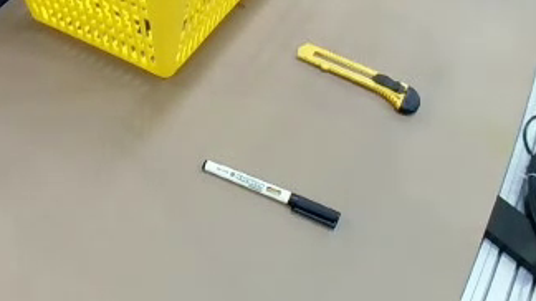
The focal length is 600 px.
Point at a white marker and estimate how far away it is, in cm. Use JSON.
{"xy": [272, 192], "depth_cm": 55.4}
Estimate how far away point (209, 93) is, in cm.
60.9
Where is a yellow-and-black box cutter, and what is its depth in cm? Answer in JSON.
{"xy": [359, 78], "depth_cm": 62.5}
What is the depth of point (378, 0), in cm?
70.2
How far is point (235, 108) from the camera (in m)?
0.603
